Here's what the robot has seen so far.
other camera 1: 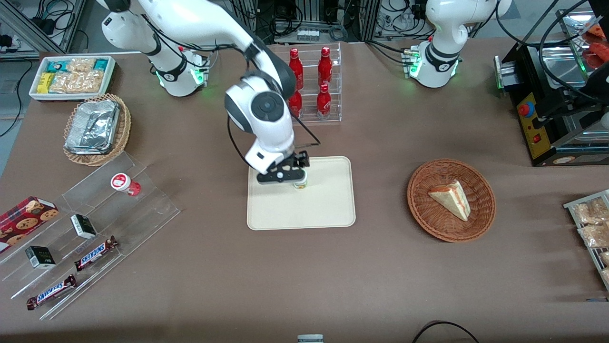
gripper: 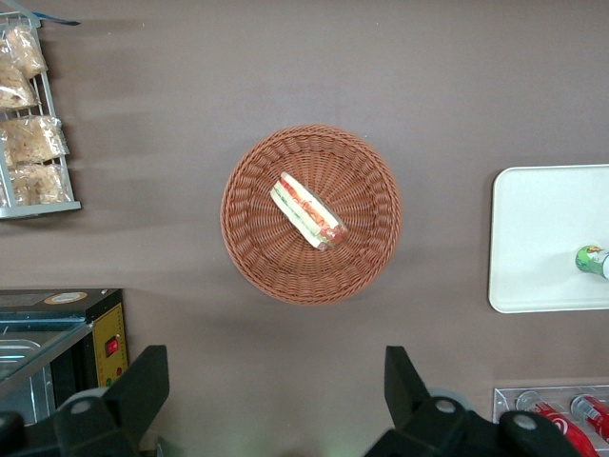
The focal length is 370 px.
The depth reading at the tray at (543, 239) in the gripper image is 63 cm.
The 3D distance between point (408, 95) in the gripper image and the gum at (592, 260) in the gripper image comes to 41 cm.
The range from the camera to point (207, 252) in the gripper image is 63 cm.
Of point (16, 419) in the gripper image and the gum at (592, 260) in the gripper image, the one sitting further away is the gum at (592, 260) in the gripper image.
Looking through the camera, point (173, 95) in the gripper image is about 59 cm away.
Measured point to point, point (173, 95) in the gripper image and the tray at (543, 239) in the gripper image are 66 cm apart.
